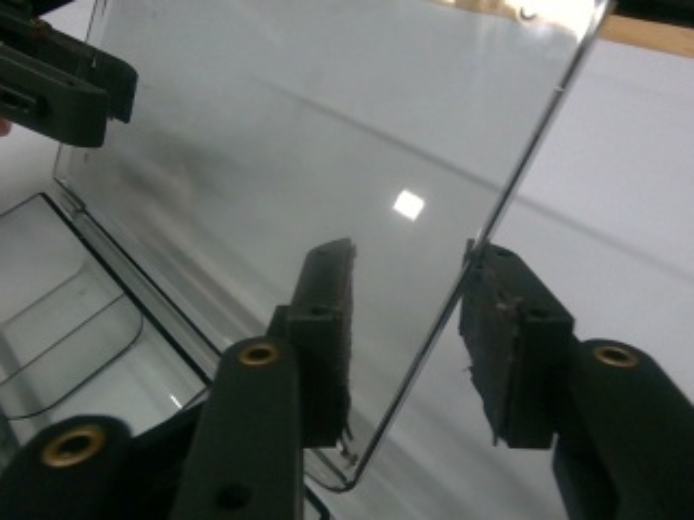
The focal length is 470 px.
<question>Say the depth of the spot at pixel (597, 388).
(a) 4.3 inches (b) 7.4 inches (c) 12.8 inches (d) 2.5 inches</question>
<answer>(d) 2.5 inches</answer>
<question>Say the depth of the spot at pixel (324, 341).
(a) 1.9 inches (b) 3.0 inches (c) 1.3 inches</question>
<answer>(b) 3.0 inches</answer>
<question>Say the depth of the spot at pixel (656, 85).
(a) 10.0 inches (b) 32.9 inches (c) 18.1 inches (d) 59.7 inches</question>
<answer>(a) 10.0 inches</answer>
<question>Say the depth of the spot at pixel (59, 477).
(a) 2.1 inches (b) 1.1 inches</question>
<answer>(a) 2.1 inches</answer>
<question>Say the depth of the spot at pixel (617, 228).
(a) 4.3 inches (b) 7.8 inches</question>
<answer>(b) 7.8 inches</answer>
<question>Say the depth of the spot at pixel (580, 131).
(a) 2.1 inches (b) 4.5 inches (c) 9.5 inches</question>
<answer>(c) 9.5 inches</answer>
